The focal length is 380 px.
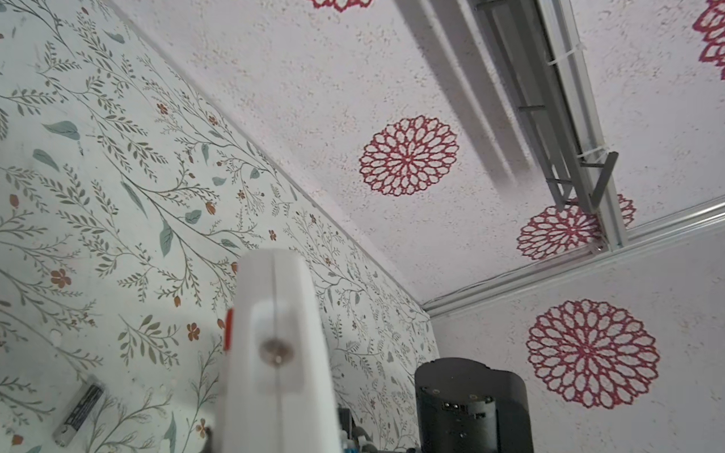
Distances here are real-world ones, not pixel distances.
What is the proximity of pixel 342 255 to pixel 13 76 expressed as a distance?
538mm

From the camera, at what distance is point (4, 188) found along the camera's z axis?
22.8cm

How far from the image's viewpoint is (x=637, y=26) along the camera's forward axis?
615mm

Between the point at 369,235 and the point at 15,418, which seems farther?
the point at 369,235

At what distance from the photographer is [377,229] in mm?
850

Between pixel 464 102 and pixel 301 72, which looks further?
pixel 464 102

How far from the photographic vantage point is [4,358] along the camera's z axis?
0.193 metres

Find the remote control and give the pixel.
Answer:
(278, 443)

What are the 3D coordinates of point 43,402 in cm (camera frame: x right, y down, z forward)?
(-20.4, 10.7, 20.4)

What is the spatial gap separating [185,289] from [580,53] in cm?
58.3

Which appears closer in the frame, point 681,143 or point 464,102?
point 464,102

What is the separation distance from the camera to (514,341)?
96.7cm

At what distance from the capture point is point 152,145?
1.256ft

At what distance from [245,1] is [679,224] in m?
0.903

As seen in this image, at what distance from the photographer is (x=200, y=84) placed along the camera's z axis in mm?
513

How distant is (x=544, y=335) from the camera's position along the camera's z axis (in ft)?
3.101

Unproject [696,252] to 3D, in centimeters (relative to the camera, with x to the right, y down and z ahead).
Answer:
(61.2, 4.8, 89.9)

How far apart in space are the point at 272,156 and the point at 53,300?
1.401 ft
